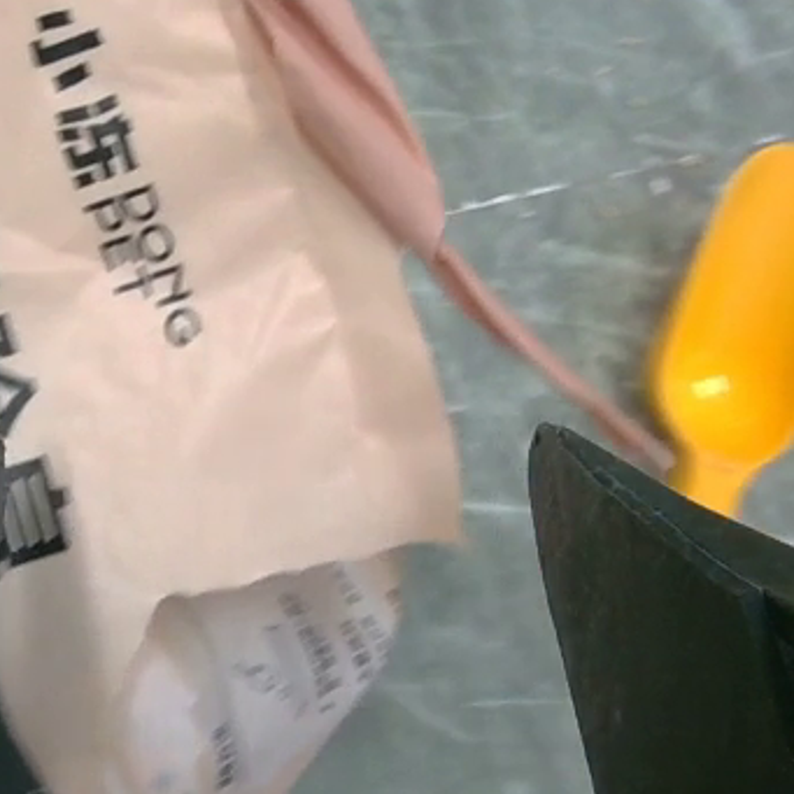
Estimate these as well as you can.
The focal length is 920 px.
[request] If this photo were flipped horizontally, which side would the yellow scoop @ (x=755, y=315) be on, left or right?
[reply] left
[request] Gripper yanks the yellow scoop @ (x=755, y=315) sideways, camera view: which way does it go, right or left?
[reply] left
